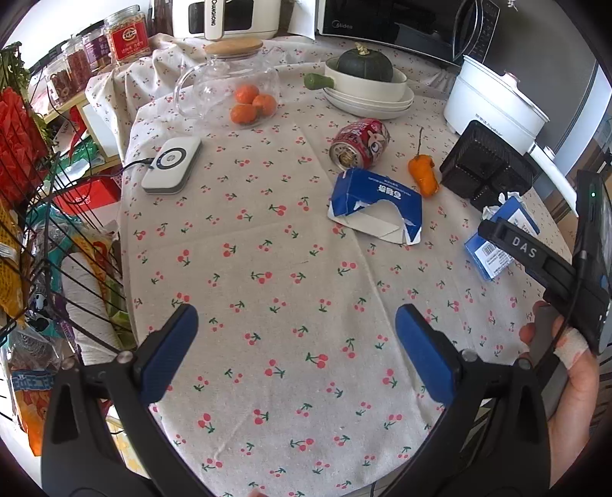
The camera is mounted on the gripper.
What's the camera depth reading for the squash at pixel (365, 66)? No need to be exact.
30 cm
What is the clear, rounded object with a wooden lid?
It is a glass teapot.
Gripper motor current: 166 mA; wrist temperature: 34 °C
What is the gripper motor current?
The gripper motor current is 166 mA.
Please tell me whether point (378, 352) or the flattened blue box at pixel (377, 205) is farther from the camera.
the flattened blue box at pixel (377, 205)
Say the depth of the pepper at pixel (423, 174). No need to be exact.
26 cm
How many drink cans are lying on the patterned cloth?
There is one drink can on the cloth.
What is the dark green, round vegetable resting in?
It is resting in a white bowl.
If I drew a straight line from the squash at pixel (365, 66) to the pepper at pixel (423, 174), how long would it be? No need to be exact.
21 cm
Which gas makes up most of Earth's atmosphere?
Nitrogen
